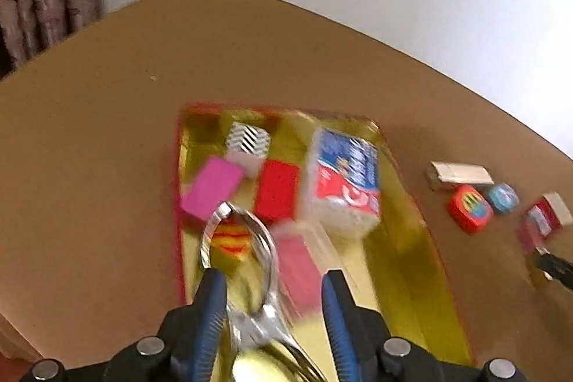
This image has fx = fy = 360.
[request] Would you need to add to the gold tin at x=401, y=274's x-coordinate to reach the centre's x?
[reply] No
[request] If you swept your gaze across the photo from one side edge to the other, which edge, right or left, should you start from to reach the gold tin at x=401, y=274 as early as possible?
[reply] Right
